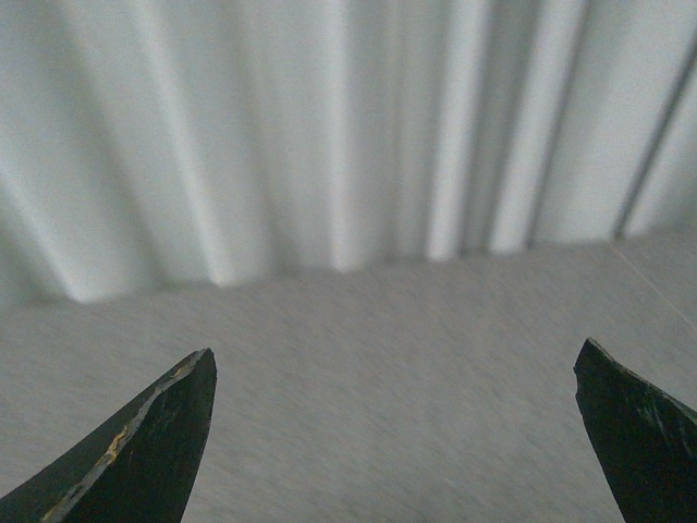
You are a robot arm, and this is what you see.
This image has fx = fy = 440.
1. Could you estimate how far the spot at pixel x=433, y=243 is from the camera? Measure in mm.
about 524 millimeters
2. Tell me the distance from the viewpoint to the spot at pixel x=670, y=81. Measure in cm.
about 44.2 centimeters
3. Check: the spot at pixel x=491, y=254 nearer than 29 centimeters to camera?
no
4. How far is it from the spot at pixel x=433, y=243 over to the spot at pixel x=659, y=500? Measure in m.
about 0.457 meters
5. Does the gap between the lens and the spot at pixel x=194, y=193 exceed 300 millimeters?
yes
